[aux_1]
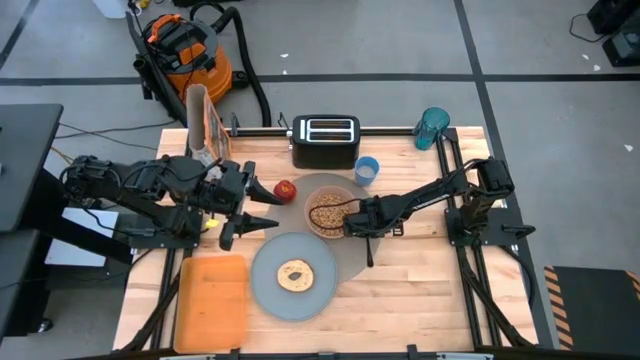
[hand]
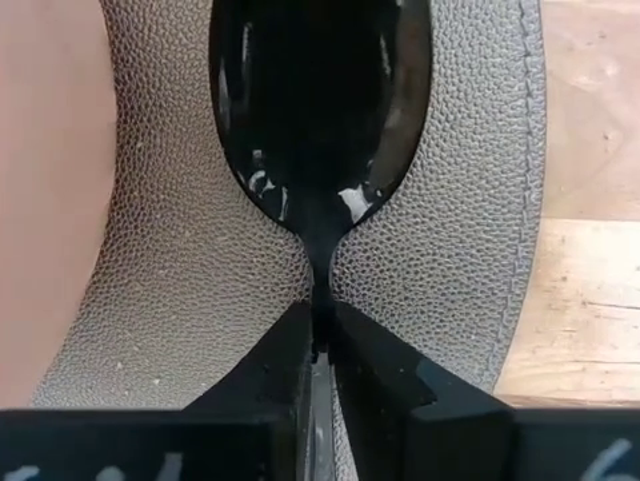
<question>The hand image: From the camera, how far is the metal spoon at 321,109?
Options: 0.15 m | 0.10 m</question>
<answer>0.10 m</answer>
